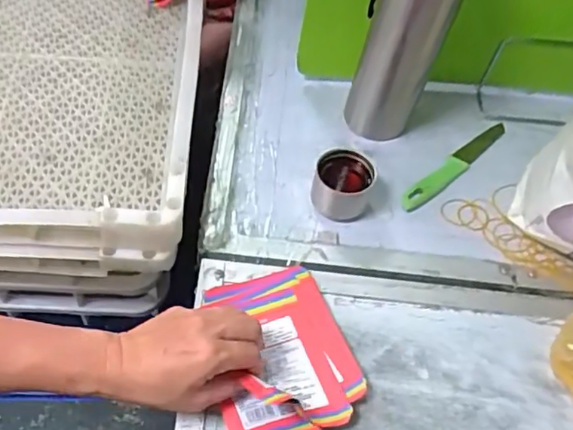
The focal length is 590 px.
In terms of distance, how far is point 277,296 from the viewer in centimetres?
57.8

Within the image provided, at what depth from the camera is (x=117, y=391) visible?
439 mm

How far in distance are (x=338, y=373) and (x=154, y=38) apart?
466mm

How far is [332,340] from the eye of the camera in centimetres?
55.5

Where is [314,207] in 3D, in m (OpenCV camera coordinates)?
(0.027, -0.006, 0.657)

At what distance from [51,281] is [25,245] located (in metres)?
0.096

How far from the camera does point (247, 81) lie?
2.477 feet

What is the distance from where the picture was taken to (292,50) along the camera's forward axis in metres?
0.765

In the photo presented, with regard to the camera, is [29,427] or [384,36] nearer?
[384,36]

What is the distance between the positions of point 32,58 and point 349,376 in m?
0.518

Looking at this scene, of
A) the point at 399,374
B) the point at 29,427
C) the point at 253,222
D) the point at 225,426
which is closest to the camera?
the point at 225,426

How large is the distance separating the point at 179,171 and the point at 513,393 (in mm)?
381

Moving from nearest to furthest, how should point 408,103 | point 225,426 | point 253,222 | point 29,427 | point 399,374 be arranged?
1. point 225,426
2. point 399,374
3. point 253,222
4. point 408,103
5. point 29,427

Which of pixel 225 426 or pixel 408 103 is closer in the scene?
pixel 225 426

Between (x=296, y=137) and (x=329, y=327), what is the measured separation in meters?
0.249

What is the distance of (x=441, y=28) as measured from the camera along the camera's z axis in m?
0.632

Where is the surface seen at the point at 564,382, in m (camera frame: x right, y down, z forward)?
(0.250, 0.156, 0.569)

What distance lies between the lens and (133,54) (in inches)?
28.76

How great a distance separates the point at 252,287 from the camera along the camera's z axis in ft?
1.912

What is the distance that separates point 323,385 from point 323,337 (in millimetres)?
48

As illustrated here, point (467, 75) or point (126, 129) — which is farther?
point (467, 75)

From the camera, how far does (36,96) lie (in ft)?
2.176

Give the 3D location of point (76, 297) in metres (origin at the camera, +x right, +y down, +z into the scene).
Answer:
(-0.268, 0.105, 0.715)
